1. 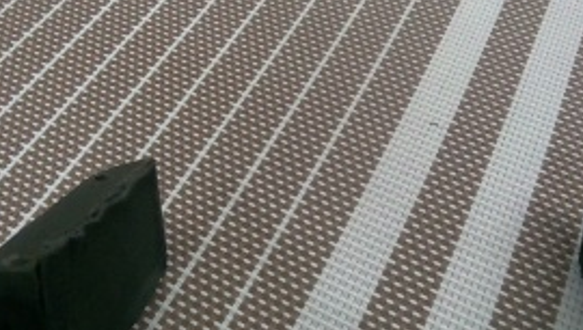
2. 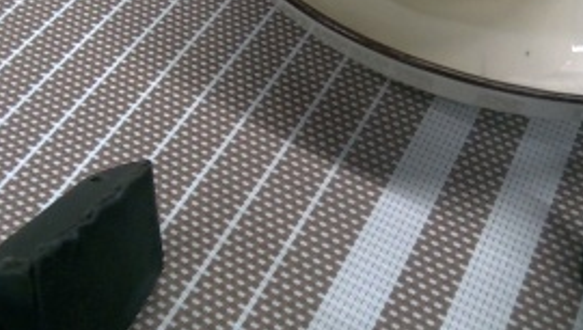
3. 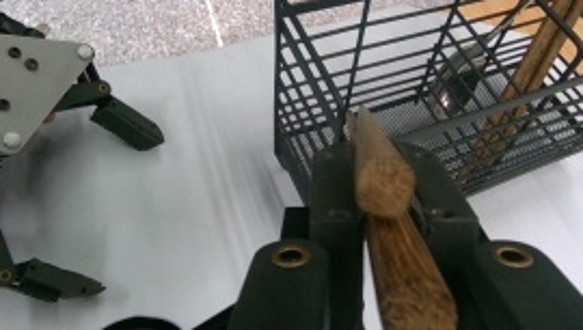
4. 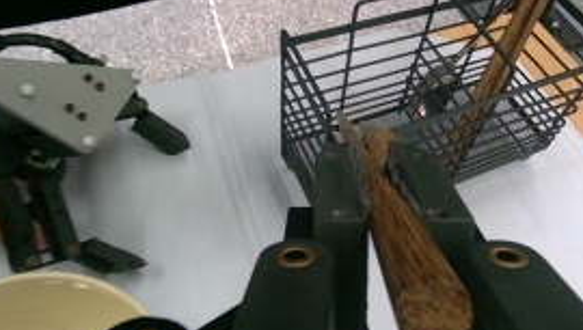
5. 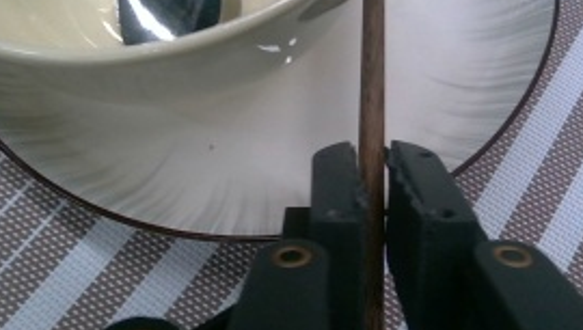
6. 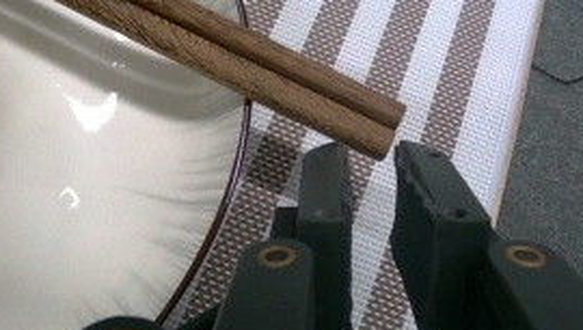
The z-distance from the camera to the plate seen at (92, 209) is 12.2 cm.
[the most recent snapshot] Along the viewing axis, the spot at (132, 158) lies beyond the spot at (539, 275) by 6.2 cm.
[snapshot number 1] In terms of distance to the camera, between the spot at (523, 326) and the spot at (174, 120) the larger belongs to the spot at (174, 120).
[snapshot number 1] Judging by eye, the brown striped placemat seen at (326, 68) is 12.1 cm from the camera.
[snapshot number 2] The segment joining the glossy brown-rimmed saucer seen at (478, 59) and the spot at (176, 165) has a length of 7.4 cm.
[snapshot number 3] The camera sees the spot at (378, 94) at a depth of 34.6 cm.
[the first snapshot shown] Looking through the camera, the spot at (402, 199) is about 10.2 cm away.
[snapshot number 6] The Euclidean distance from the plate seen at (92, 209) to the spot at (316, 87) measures 6.9 cm.
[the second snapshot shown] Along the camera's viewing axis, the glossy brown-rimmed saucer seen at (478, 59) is 10.6 cm out.
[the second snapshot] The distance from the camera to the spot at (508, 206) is 9.9 cm.
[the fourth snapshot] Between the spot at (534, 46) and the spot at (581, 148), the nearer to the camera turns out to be the spot at (581, 148).
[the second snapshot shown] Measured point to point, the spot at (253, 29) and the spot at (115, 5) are 4.0 cm apart.
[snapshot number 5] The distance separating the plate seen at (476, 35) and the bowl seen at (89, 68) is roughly 11.7 cm.
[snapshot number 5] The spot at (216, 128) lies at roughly 14.5 cm from the camera.
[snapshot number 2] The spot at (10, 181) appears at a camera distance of 11.1 cm.
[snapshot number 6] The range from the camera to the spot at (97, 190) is 12.4 cm.
